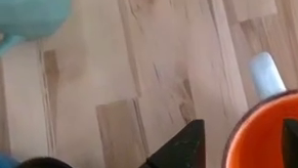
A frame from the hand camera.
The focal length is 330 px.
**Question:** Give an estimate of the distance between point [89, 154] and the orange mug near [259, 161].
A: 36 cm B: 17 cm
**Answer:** B: 17 cm

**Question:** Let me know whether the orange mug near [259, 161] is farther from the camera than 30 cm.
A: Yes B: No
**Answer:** B: No

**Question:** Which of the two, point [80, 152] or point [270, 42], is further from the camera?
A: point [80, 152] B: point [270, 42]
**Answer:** A: point [80, 152]

